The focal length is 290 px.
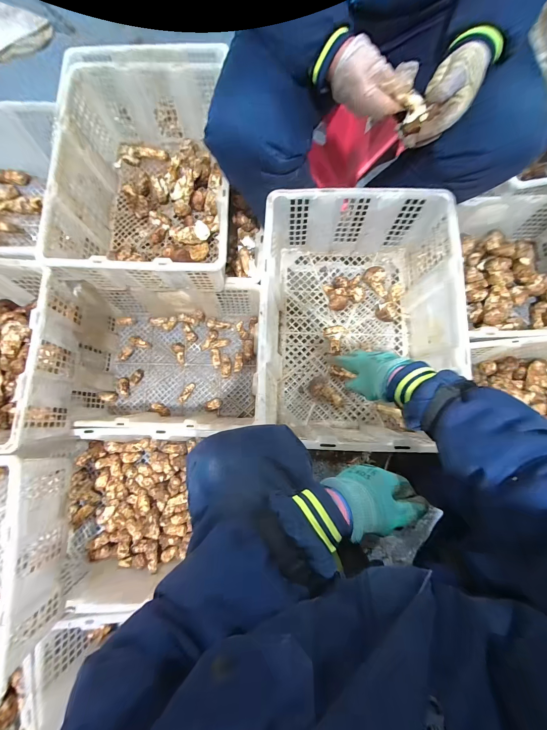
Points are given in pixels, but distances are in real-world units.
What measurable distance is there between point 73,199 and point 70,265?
180mm

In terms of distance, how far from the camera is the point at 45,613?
524mm

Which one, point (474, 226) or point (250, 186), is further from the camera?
point (474, 226)

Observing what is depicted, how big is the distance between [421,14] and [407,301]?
0.456m

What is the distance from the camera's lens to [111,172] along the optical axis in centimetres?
71.3

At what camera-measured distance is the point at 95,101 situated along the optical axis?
649 millimetres

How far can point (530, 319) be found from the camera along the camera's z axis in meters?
0.809

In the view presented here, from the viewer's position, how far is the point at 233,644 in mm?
188

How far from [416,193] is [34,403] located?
2.627ft

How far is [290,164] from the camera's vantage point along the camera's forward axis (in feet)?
1.679

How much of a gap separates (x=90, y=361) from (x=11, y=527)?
39.9cm

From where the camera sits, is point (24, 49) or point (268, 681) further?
point (24, 49)

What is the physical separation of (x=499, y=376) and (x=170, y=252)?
0.843m

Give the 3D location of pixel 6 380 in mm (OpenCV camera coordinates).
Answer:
(-540, 31, 588)

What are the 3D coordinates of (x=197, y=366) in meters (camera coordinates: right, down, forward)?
(-0.217, 0.005, 0.831)

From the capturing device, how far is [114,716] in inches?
7.80

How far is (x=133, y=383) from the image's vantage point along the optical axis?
81.8cm

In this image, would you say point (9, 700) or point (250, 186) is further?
point (9, 700)

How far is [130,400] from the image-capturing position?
0.817m

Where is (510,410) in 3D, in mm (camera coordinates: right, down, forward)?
(243, 47, 297)

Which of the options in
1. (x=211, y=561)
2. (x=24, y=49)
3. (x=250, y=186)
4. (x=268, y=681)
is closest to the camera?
(x=268, y=681)

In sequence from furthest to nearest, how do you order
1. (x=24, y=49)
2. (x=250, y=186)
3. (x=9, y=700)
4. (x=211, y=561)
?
(x=24, y=49), (x=9, y=700), (x=250, y=186), (x=211, y=561)

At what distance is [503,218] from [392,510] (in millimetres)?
825
